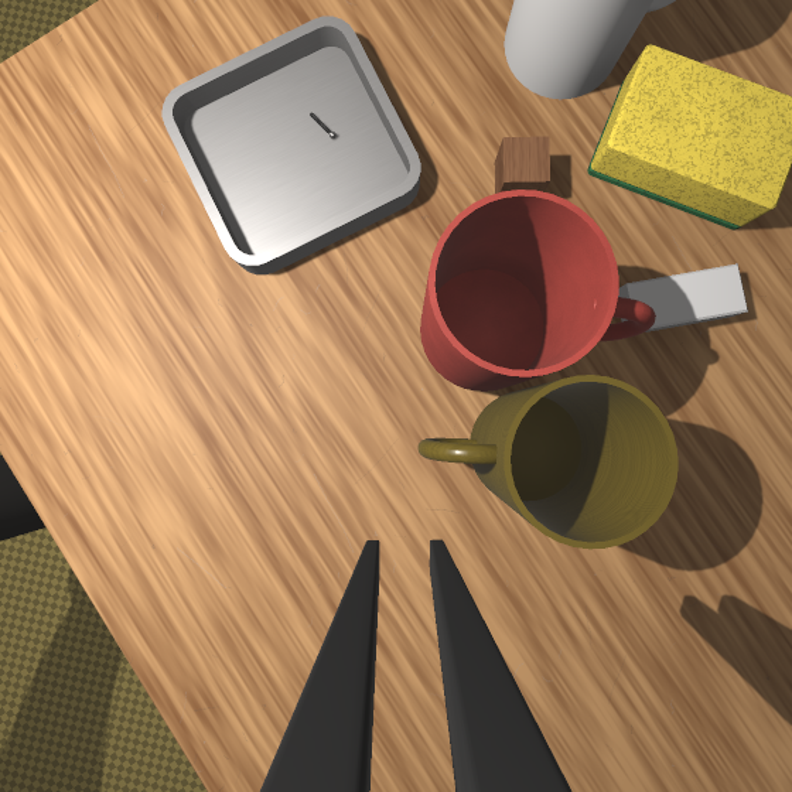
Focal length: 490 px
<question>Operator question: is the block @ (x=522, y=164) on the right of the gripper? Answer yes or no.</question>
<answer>Yes</answer>
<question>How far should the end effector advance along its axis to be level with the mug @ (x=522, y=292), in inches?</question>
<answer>8.9 inches</answer>
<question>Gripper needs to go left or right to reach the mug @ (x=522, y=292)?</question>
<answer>Right</answer>
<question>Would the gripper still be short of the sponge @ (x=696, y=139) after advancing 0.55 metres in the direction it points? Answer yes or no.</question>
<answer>No</answer>
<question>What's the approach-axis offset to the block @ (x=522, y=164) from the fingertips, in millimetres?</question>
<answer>225 millimetres</answer>
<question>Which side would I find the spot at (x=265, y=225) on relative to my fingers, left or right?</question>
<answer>Left</answer>
